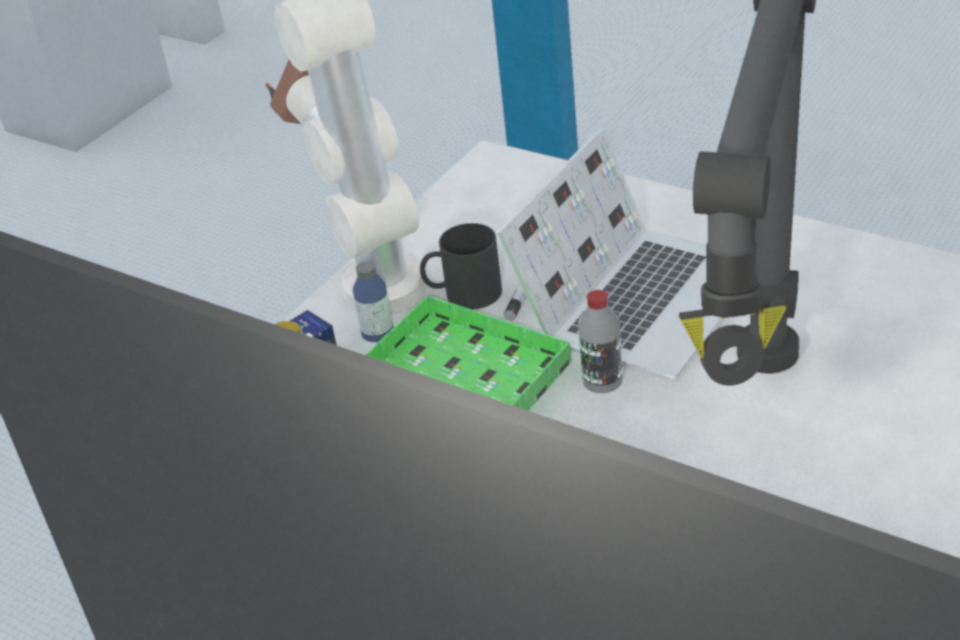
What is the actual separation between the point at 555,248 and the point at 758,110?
0.625 metres

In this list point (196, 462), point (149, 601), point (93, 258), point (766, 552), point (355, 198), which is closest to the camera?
point (766, 552)

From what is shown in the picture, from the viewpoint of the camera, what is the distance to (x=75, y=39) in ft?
13.794

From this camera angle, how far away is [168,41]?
487.5 cm

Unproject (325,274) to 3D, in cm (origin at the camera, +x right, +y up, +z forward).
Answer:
(-40.4, 11.9, 368.3)

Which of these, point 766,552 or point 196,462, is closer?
point 766,552

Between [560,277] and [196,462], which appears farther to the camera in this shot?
[560,277]

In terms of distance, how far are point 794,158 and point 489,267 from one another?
0.533 m

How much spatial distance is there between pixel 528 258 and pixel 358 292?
0.878 feet

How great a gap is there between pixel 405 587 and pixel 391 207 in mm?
807

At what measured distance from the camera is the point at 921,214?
3620 millimetres

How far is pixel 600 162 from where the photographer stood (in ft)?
7.453

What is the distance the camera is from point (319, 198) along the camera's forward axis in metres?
3.977

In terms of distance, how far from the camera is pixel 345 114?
2.100 metres

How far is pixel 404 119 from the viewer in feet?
14.042

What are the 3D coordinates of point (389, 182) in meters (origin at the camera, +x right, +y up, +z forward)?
(-0.141, 0.214, 2.196)

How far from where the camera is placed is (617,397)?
6.748 ft
